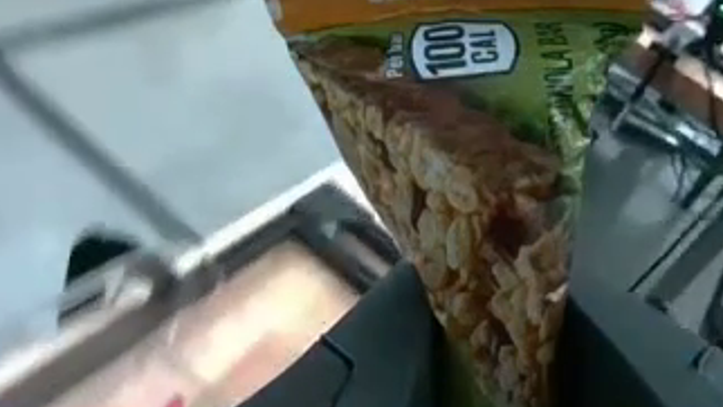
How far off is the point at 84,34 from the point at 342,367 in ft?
7.949

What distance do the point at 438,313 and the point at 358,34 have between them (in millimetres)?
33

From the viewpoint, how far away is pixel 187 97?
7.356 feet

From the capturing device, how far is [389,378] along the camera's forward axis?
0.067 m

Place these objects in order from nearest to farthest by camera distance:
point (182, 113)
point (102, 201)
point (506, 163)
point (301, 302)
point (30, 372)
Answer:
point (506, 163) → point (30, 372) → point (301, 302) → point (102, 201) → point (182, 113)

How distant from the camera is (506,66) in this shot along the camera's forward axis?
3.12 inches

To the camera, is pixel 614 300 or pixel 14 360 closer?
pixel 614 300

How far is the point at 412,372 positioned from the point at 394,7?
0.132 feet

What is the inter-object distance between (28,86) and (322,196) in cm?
155.9

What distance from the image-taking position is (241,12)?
8.766 feet

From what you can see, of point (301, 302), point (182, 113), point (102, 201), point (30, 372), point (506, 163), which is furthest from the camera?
point (182, 113)

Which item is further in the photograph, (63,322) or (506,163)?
(63,322)

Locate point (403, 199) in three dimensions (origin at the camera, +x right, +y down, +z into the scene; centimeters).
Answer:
(0.5, -0.1, 8.4)

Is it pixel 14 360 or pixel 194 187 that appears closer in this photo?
pixel 14 360

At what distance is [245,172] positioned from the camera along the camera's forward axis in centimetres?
209.1

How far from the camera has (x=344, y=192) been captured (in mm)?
798

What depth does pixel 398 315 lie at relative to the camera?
0.081 meters

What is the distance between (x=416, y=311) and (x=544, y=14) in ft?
0.119

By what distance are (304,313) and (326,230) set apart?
109 mm

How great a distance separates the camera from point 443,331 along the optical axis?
3.31 inches

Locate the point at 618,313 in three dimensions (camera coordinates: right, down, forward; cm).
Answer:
(2.9, 1.2, 7.9)

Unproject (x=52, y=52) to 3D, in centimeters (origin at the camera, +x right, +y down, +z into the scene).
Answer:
(-88.6, -43.8, 217.1)

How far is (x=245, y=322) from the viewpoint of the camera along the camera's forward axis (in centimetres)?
63.8
